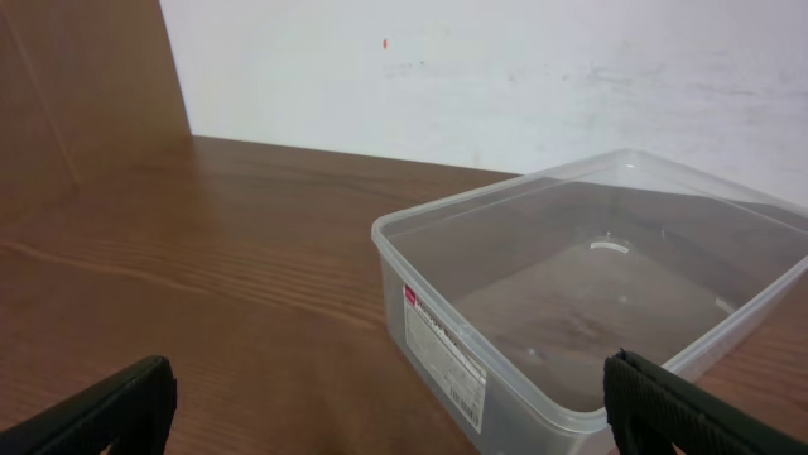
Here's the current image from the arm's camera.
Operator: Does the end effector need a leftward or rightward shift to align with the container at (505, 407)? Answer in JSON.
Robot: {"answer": "right"}
